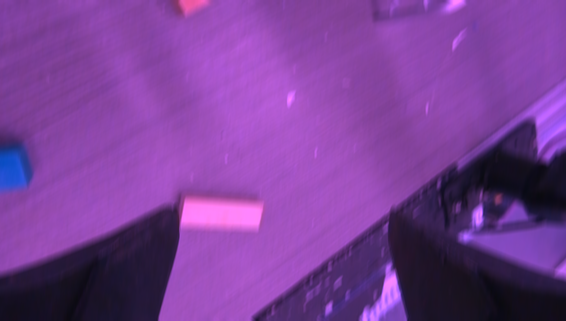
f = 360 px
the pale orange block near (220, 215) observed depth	12.5 in
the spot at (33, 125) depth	9.9 in
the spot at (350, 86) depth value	14.4 in
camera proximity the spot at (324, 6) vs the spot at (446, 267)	The spot at (446, 267)
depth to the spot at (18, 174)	9.2 in
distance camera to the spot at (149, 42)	10.8 in
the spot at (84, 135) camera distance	10.5 in
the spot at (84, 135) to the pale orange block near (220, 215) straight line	5.0 in
